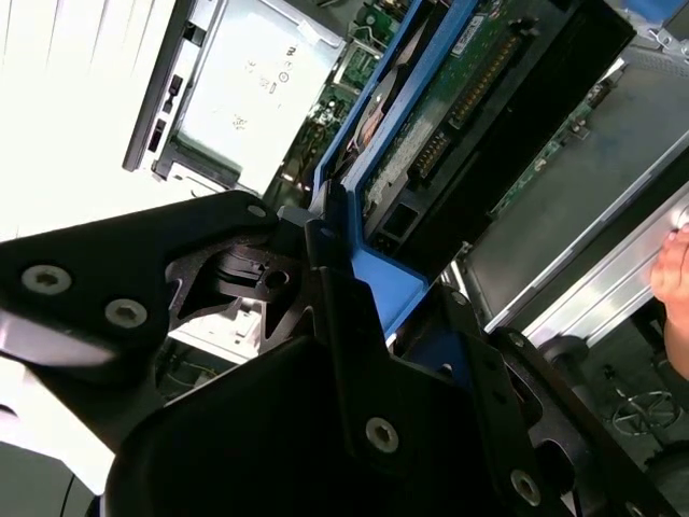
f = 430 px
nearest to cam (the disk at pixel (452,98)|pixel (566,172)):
The disk at pixel (452,98).
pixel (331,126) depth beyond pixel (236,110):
5.7 inches.
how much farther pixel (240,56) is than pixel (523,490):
8.3 inches.
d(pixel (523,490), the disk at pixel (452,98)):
3.7 inches.
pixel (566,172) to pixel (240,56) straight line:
13.2 inches.
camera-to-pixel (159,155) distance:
12.2 inches.
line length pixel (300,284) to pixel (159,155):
9.7 inches.
